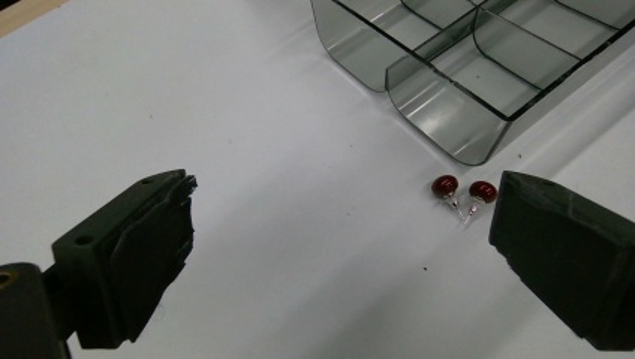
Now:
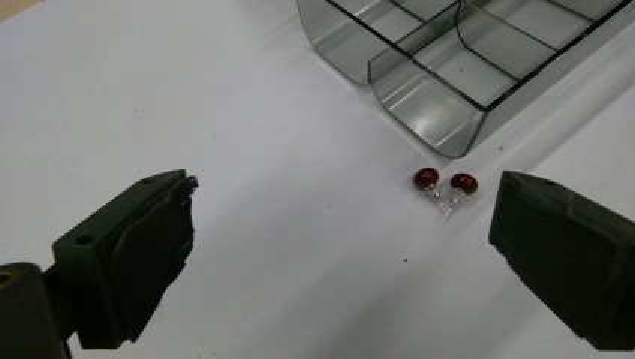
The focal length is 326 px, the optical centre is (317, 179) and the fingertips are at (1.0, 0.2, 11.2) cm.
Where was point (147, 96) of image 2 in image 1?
[160, 101]
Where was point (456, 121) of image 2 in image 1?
[475, 129]
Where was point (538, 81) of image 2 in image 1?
[561, 90]
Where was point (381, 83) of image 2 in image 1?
[397, 89]
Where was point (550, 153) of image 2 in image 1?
[570, 161]
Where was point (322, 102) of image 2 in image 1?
[338, 108]
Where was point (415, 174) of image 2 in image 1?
[434, 182]
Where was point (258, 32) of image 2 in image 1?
[272, 37]
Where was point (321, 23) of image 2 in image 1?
[336, 29]
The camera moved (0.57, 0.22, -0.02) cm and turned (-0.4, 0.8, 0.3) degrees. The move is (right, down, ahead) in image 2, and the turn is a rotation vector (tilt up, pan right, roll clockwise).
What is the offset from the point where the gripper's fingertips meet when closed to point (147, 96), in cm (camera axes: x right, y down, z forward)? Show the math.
Same point in image 1: (160, 101)
Lens distortion: small
Without the rotation = (160, 101) rotated by (0.4, -0.8, -0.3) degrees = (154, 99)
Parallax in x = 154 - 147 = 7 px, too small to triangulate
Depth ≈ 20.5 cm
Right of the camera = (x - centre x) × depth / focal length = (147 - 317) × 20.5 / 326 = -10.7 cm
Down from the camera = (y - centre y) × depth / focal length = (96 - 179) × 20.5 / 326 = -5.2 cm
Offset = (right, down, depth) - fingertips = (-10.7, -5.2, 20.5) - (1.0, 0.2, 11.2) = (-11.7, -5.4, 9.3) cm
Is that point where the fingertips would close? no
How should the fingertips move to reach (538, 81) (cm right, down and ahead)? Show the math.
Same point in image 1: (561, 90)
Lens distortion: small
Without the rotation = (561, 90) rotated by (0.4, -0.8, -0.3) degrees = (554, 87)
Parallax in x = 554 - 538 = 16 px
Pixels from centre = 554 - 317 = 237 px
Depth = (focal length × move right - pixels from centre × move ahead) / parallax = (326 × 0.57 - 237 × (-0.02)) / 16 = (185.82 - (-4.74)) / 16 = 190.56 / 16 = 11.9 cm
Right of the camera = (x - centre x) × depth / focal length = (538 - 317) × 11.9 / 326 = 8.1 cm
Down from the camera = (y - centre y) × depth / focal length = (81 - 179) × 11.9 / 326 = -3.6 cm
Offset = (right, down, depth) - fingertips = (8.1, -3.6, 11.9) - (1.0, 0.2, 11.2) = (7.1, -3.8, 0.7) cm
Is that point where the fingertips would close? no
